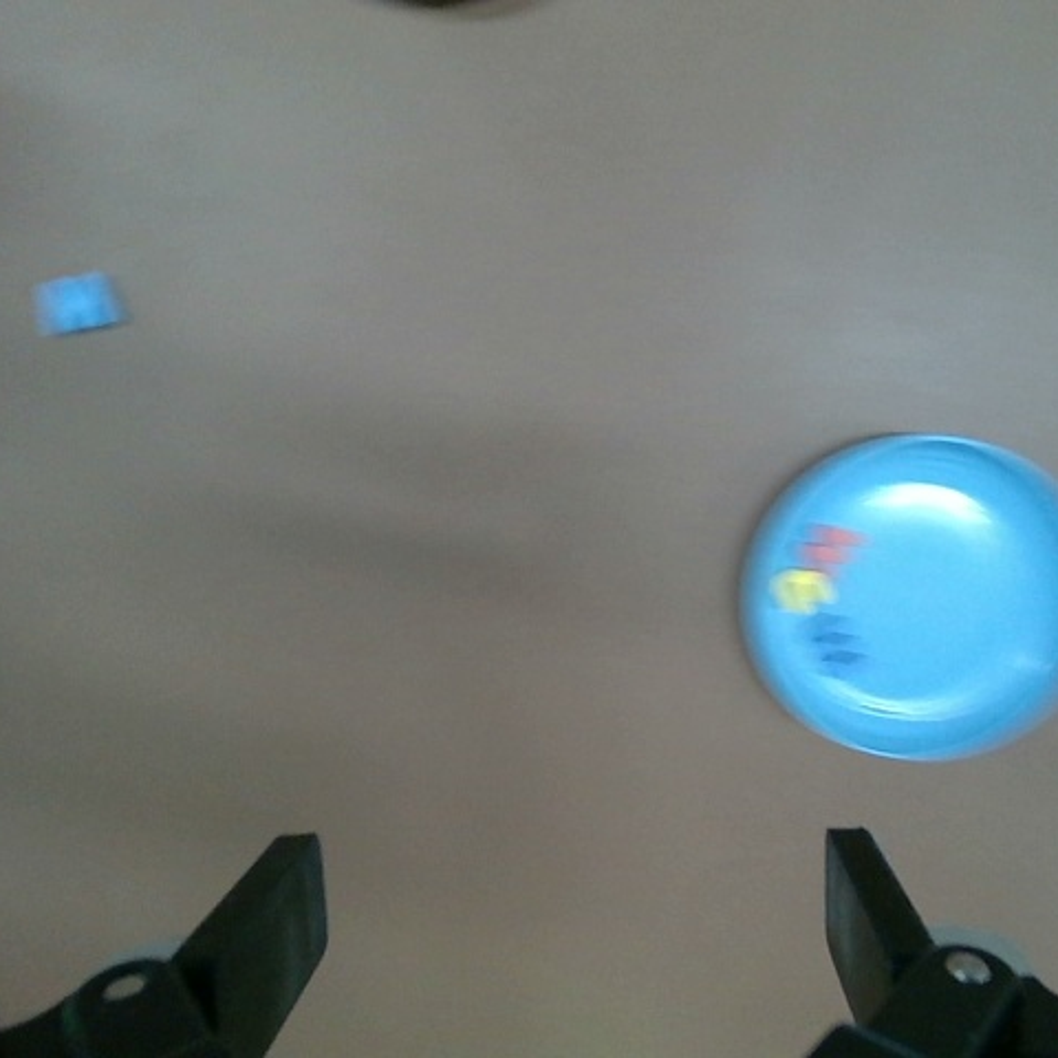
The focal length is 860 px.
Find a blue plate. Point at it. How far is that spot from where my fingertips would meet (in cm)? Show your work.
Where the fingertips would meet: pixel (576, 843), depth ≈ 16.4 cm
Blue plate: pixel (924, 594), depth ≈ 51.9 cm
Forward = object depth − fingertip depth = 51.9 − 16.4 = 35.5 cm
Right of the fingertips ≈ 18.8 cm
Down from the fingertips ≈ -2.2 cm
Total distance = √(forward² + right² + down²) = √(35.5² + 18.8² + (-2.2)²) = 40.2 cm
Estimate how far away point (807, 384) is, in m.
0.507
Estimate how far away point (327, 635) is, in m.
0.550
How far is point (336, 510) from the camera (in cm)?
53.5
